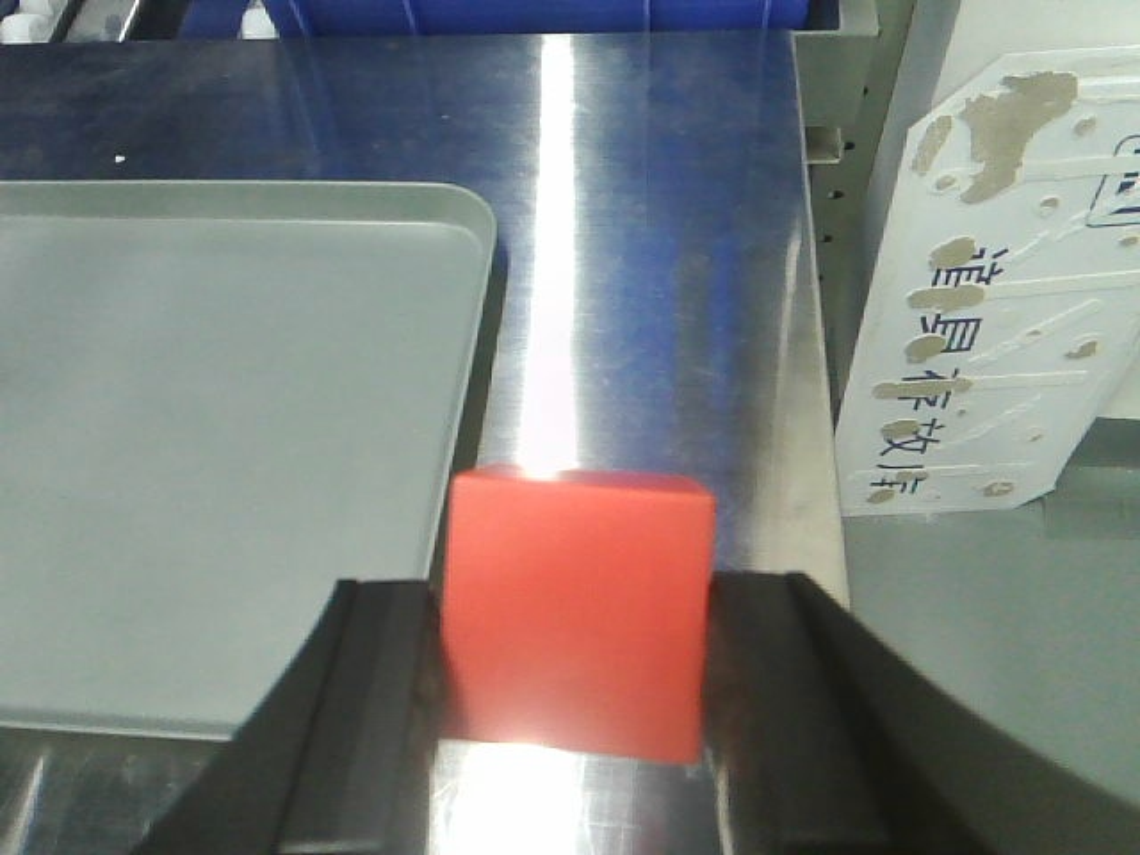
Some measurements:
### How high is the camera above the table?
about 27.9 cm

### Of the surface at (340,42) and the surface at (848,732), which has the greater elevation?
the surface at (848,732)

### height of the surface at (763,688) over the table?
about 18.7 cm

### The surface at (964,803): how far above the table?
about 20.5 cm

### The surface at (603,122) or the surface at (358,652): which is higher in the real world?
the surface at (358,652)

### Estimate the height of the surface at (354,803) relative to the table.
about 20.1 cm

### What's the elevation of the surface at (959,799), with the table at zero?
about 20.5 cm

